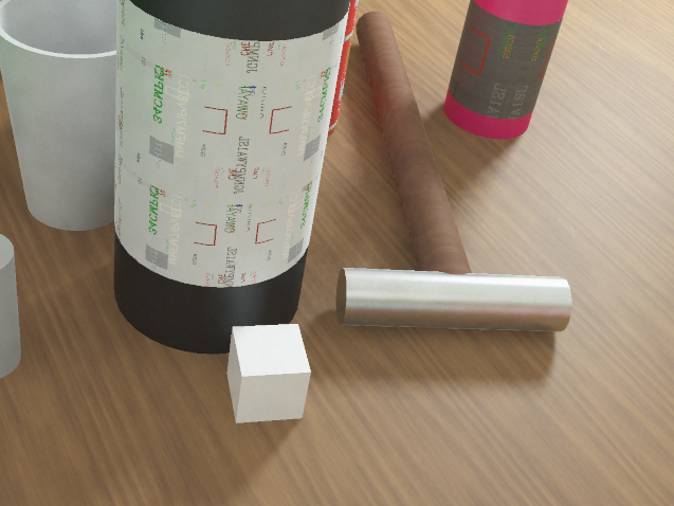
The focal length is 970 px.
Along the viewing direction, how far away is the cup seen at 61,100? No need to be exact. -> 43 centimeters from the camera.
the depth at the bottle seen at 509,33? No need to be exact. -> 57 centimeters from the camera.
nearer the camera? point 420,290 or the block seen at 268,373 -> Closer: the block seen at 268,373
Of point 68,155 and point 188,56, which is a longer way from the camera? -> It would be point 68,155.
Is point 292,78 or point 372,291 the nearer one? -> I'd say point 292,78.
